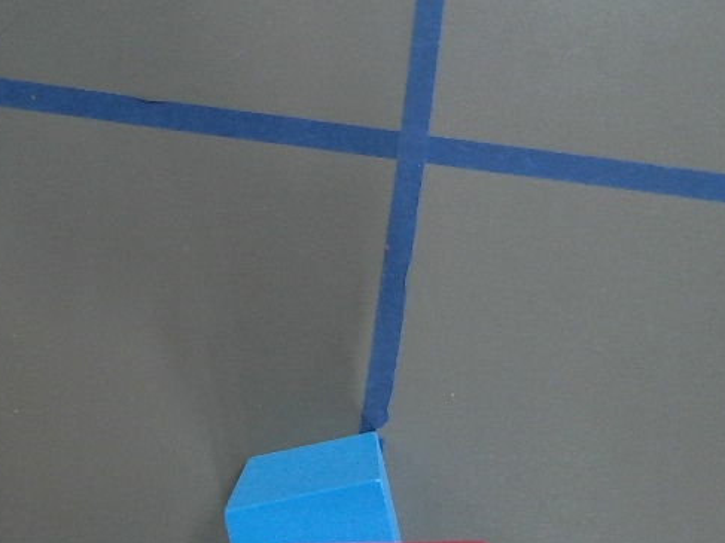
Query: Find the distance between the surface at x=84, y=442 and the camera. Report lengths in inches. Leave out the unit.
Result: 9.8
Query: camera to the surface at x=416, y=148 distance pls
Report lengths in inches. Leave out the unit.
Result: 9.7
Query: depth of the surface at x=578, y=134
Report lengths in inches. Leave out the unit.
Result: 9.7
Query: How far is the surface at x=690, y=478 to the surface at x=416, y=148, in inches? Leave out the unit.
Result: 6.1
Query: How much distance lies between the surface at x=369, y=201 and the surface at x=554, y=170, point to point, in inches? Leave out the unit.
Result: 2.6
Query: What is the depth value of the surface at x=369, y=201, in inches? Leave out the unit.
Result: 9.7
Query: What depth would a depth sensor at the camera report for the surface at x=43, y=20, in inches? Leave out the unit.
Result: 9.5
